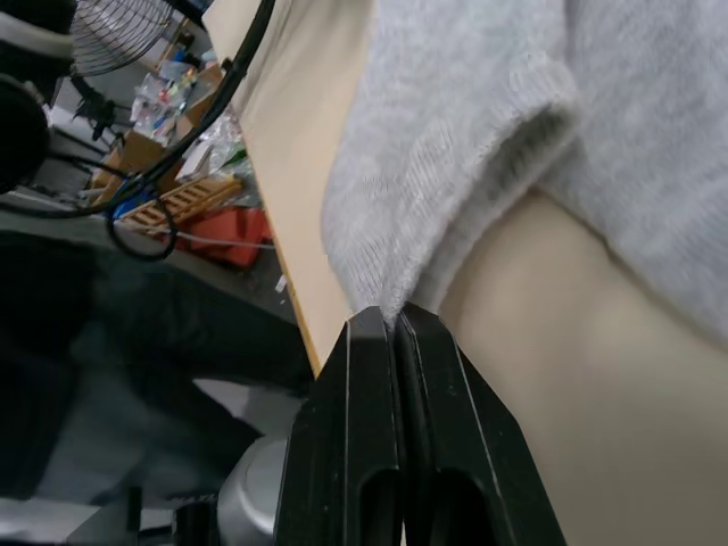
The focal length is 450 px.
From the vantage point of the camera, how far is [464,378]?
0.07 m

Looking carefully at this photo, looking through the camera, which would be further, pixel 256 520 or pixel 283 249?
pixel 256 520

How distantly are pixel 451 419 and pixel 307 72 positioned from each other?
0.837 feet

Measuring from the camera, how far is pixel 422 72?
13.9cm

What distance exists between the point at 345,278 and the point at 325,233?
0.03m

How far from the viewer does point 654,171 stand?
9.2 cm

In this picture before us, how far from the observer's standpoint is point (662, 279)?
0.09m

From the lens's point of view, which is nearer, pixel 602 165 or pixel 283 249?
pixel 602 165

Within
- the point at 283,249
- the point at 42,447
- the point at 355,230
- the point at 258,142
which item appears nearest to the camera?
the point at 355,230

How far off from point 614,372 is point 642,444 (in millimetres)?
14

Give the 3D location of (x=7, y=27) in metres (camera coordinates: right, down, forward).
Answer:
(-0.208, -0.141, 0.253)

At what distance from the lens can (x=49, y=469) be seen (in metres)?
0.51

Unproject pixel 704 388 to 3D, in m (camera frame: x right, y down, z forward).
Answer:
(0.063, 0.022, 0.083)

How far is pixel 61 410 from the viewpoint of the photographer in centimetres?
52.2

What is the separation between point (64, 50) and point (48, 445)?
17.46 inches

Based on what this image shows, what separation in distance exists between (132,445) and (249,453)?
0.983 feet

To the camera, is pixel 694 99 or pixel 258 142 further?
pixel 258 142

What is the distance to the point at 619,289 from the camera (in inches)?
3.79

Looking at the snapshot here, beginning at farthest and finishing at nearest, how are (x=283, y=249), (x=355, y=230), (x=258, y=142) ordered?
1. (x=258, y=142)
2. (x=283, y=249)
3. (x=355, y=230)

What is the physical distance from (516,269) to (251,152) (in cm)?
21.9

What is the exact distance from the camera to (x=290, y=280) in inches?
7.42

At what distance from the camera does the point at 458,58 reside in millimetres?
126

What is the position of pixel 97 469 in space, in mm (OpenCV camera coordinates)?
(-331, 242, 537)
